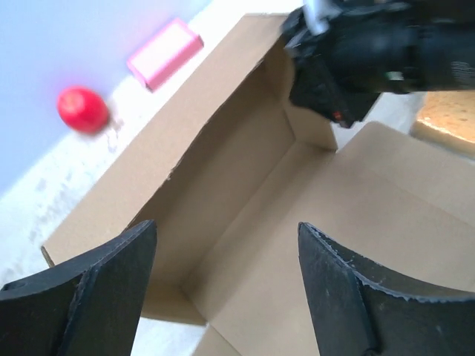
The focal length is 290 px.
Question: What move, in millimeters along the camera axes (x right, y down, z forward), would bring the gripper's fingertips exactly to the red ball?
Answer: (-259, -142, 335)

